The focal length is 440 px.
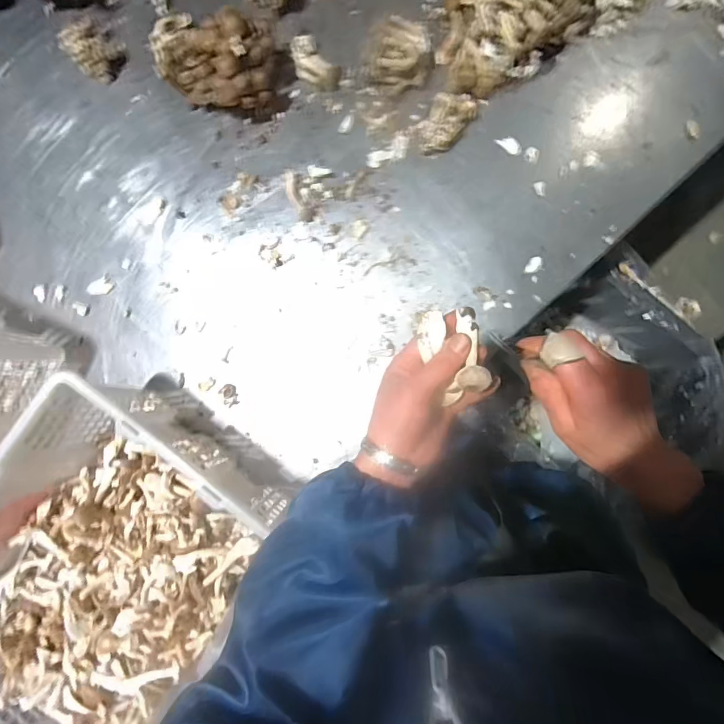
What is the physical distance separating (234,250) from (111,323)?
0.228m

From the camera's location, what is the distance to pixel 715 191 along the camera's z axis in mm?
1291

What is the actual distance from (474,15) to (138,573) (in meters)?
0.928

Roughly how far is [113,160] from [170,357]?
34.1 centimetres

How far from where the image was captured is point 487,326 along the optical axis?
0.628 meters

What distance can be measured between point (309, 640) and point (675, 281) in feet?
4.720

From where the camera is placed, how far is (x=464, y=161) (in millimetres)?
638

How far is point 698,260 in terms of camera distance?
1297 mm

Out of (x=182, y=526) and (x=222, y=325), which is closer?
(x=182, y=526)

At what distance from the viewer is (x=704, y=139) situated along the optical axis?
603mm

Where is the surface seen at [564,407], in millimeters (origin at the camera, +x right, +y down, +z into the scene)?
(154, 34, 334)

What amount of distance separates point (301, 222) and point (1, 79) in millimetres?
615

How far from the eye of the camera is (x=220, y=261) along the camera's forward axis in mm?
667

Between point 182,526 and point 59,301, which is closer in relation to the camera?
point 182,526

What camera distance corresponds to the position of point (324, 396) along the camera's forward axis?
65.1cm

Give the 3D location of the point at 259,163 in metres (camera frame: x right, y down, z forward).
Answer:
(-0.157, -0.304, 0.663)

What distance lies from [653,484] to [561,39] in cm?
62.3

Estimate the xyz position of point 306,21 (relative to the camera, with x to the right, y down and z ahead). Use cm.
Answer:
(-8.8, -53.8, 68.2)

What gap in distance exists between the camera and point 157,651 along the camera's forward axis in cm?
60.1

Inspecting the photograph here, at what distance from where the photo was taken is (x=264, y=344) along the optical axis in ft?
2.155

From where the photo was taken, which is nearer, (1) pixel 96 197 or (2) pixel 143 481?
(2) pixel 143 481
